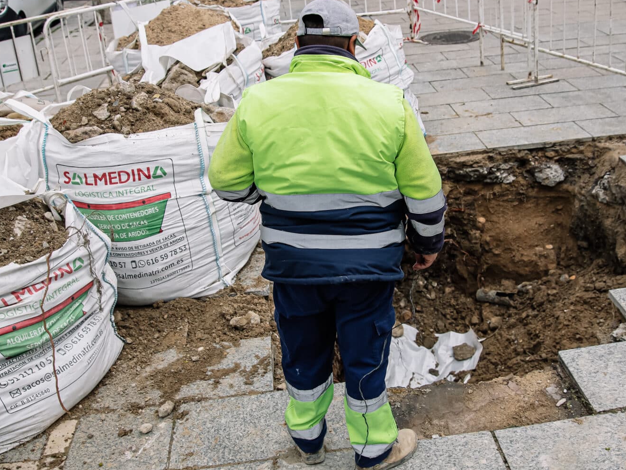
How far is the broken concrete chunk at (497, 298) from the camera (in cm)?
520.3
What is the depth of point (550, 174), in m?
5.617
